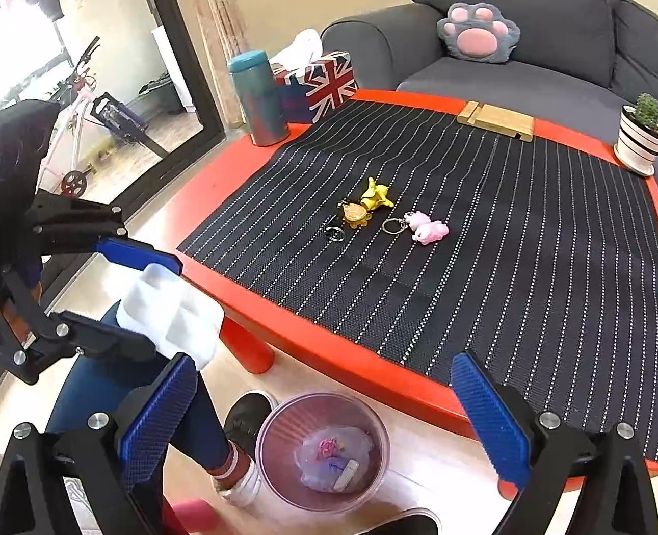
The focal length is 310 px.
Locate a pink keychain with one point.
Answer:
(424, 228)

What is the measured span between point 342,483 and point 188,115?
8.622 ft

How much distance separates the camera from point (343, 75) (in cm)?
53.1

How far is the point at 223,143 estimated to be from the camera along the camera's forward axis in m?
1.584

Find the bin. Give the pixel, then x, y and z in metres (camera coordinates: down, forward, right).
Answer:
[321,454], at (0.380, 0.558, -0.012)

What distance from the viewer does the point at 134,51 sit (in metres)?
1.900

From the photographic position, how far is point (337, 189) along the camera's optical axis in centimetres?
37.7

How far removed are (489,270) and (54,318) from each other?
0.323 metres

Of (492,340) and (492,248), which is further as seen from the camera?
(492,248)

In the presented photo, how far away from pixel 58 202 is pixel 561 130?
676 millimetres

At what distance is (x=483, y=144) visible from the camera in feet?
1.291

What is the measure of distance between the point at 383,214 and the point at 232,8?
55.93 inches

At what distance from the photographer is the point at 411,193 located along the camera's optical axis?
1.137 ft

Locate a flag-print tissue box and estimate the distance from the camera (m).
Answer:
[316,84], 0.480 m

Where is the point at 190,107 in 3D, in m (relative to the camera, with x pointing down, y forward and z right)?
(-1.289, 2.125, -1.104)

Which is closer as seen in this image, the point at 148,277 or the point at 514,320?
the point at 148,277

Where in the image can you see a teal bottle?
(260, 98)

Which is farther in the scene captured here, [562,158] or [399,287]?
[562,158]

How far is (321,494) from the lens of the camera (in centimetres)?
48.9

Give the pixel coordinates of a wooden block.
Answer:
[494,121]

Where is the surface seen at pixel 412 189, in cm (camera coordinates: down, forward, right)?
(-9.0, 34.8, 9.7)

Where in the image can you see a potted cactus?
(640,133)

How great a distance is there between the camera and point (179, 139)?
1835 millimetres
